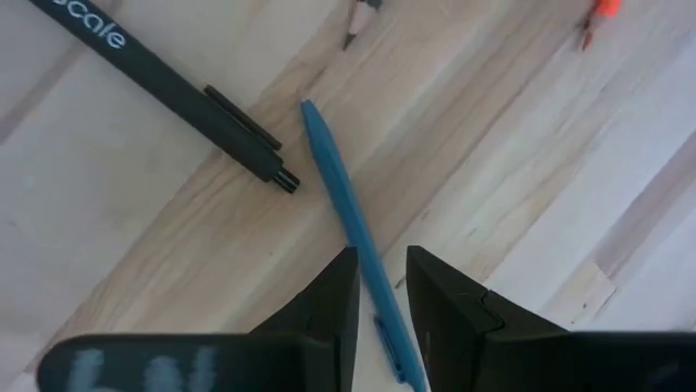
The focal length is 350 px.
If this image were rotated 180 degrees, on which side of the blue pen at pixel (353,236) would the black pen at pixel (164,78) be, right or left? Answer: right
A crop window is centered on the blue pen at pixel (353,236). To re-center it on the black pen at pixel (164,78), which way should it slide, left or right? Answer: left
